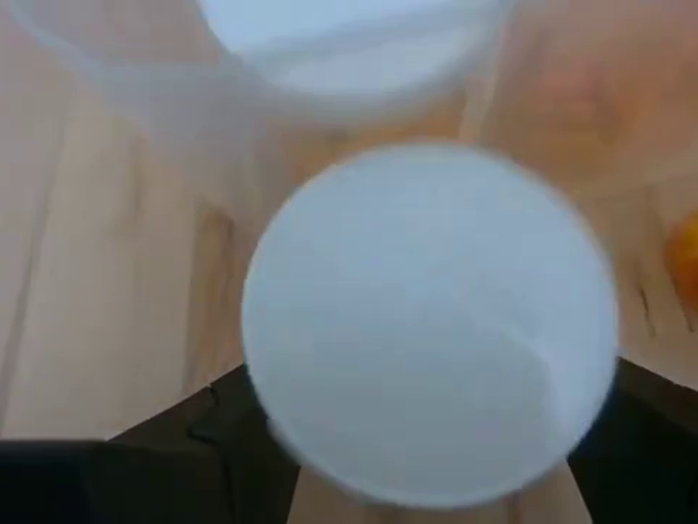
> how far is it the sixth pill bottle at 425,320 to pixel 166,396
Roughly is fine.
Approximately 3 inches.
> I'd like the distance from the camera to pixel 588,384. Roughly is fine.
Maybe 2 inches.
> Pixel 194,267 or the sixth pill bottle at 425,320: which one is nearer the camera?
The closer one is the sixth pill bottle at 425,320.
> Check whether the distance from the camera to pixel 19,60 is below 9 inches. (yes/no)
Yes.
> Which is closer: pixel 371,406, pixel 166,396?
The closer one is pixel 371,406.
